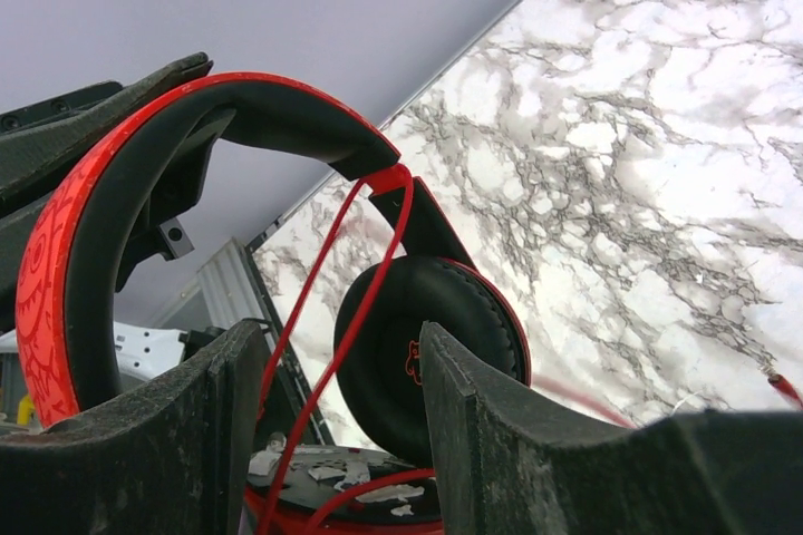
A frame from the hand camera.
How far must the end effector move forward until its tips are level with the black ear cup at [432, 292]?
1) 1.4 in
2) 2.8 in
1)
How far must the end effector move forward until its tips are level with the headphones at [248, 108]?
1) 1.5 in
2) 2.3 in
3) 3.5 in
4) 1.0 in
2)
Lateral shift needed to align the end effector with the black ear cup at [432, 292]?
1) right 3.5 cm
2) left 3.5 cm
1)
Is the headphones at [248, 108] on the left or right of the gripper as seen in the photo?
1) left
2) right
1)
